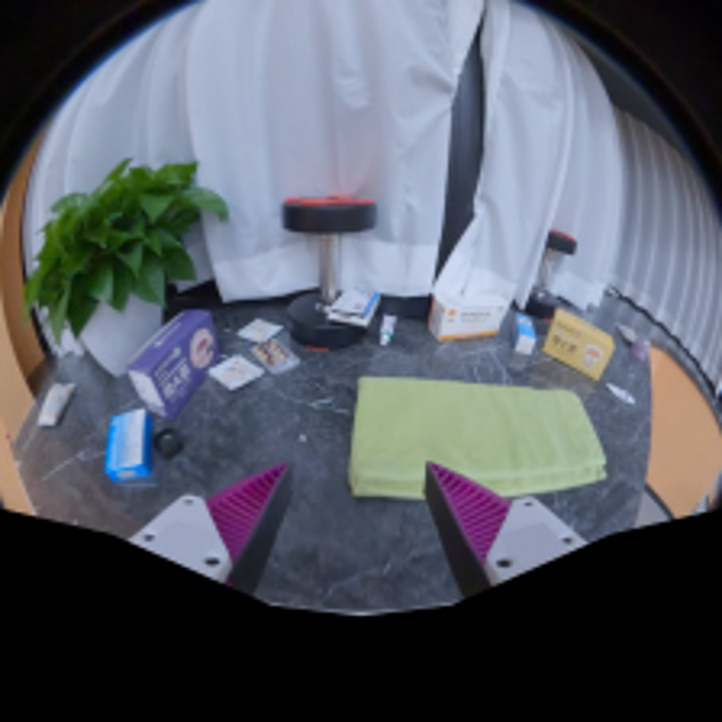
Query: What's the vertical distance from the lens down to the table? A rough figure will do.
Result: 295 millimetres.
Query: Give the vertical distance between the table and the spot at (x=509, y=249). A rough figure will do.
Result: 198 millimetres.
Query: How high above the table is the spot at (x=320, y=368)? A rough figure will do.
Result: 0 millimetres.
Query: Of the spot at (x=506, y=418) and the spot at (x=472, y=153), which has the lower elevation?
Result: The spot at (x=506, y=418).
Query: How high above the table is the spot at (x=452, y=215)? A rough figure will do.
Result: 247 millimetres.
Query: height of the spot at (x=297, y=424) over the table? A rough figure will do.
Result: 0 millimetres.
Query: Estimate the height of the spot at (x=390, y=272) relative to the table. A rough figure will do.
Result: 117 millimetres.
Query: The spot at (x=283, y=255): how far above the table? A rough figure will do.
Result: 141 millimetres.
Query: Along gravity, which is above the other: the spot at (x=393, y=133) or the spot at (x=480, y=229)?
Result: The spot at (x=393, y=133).
